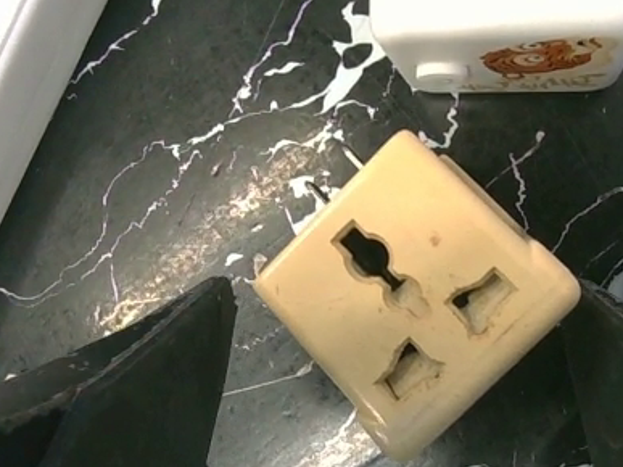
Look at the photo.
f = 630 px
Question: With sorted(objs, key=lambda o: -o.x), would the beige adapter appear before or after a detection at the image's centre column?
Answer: Before

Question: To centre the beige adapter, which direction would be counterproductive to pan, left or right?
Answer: Left

